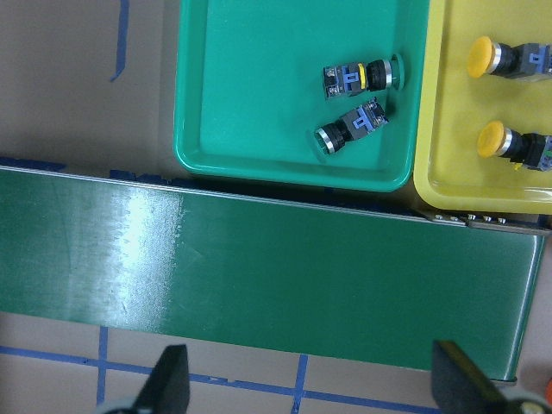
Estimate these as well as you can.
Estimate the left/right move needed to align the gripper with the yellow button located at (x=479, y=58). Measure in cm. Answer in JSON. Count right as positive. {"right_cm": 18.6}
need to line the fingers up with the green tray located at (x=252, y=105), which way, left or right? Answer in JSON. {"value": "left"}
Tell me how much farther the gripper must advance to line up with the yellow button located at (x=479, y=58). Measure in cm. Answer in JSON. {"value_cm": 25.5}
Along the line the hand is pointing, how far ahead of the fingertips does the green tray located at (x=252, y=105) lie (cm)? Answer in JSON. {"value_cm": 29.0}
